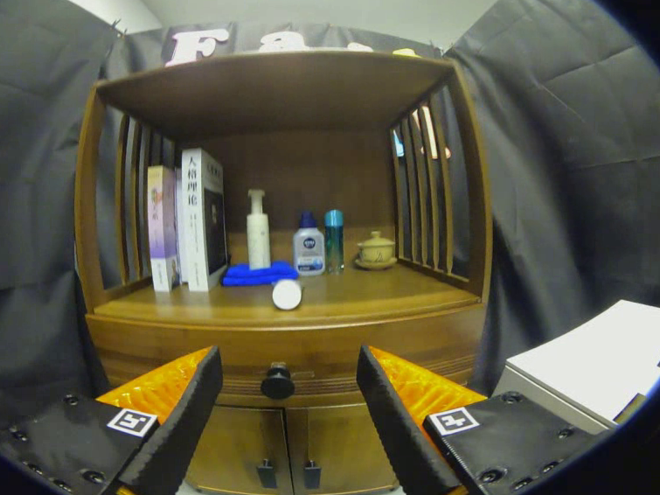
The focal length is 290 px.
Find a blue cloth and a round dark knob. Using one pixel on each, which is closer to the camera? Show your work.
Blue cloth: pixel (239, 275), depth ≈ 49.2 cm
Round dark knob: pixel (277, 386), depth ≈ 26.9 cm
Comparison: 26.9 < 49.2
Closer: round dark knob
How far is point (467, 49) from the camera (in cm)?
103.5
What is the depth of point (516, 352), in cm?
74.6
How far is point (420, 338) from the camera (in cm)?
30.1
